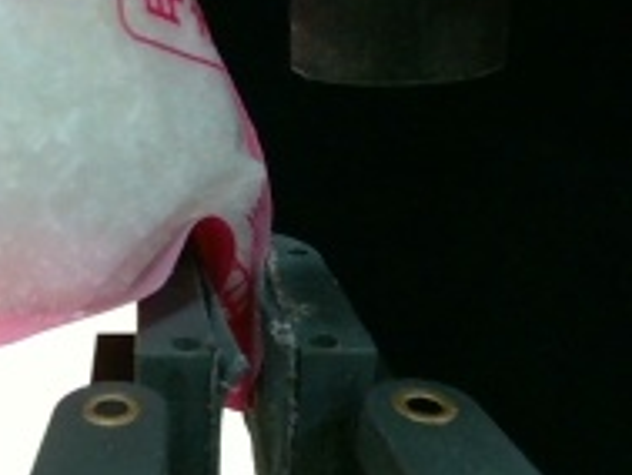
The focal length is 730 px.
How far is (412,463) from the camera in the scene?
0.221ft

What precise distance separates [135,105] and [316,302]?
38 mm

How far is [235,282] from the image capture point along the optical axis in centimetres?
10.4

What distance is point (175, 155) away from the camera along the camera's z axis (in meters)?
0.106

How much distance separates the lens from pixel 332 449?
3.26 inches

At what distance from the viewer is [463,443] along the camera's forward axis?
2.80 inches

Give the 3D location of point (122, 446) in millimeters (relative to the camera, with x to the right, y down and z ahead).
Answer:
(-18, 19, 64)

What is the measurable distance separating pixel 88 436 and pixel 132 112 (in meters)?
0.051

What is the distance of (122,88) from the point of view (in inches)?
3.86

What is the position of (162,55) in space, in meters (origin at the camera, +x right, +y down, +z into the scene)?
(-0.023, -0.027, 0.105)

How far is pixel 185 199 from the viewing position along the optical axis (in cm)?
11.0

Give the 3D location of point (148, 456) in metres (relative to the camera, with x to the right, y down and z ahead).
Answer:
(-0.015, 0.020, 0.063)

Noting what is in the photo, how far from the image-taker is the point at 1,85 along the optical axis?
3.37 inches

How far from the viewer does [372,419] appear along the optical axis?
7.4cm
